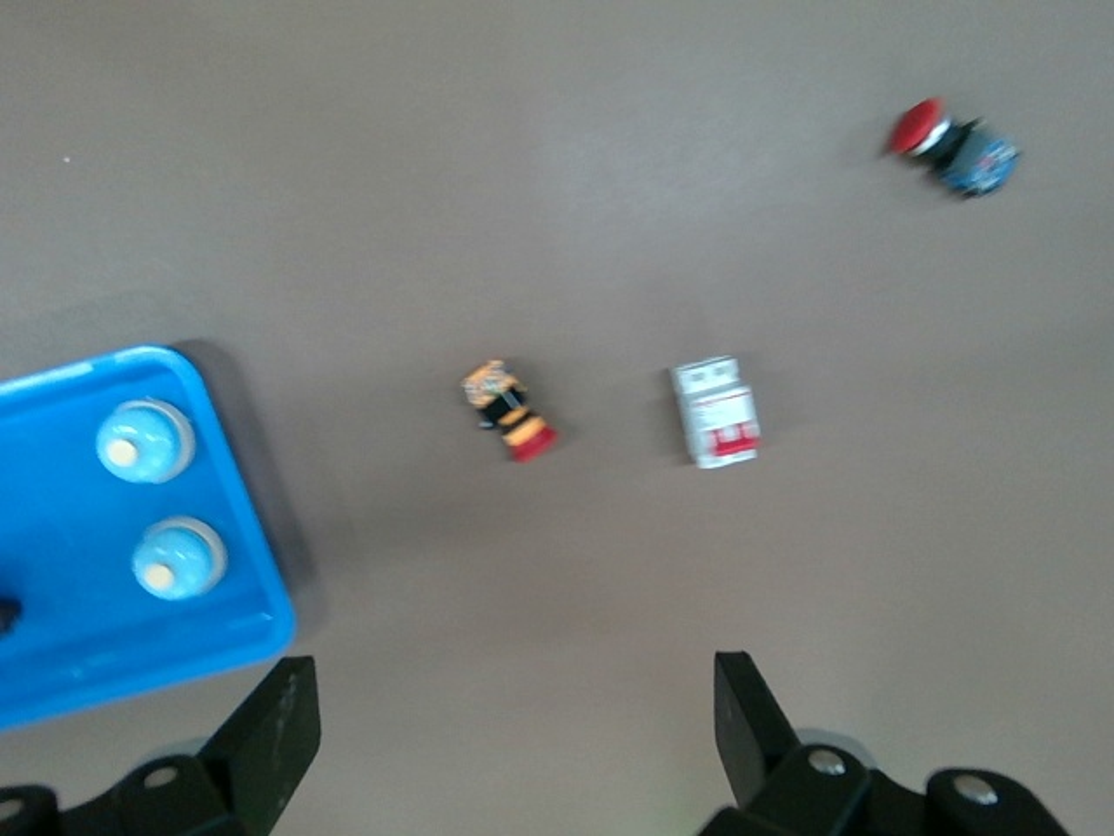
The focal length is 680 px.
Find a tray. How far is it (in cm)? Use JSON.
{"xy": [94, 640], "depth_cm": 56.4}
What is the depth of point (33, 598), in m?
0.554
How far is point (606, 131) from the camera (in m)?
0.485
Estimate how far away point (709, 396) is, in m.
0.475
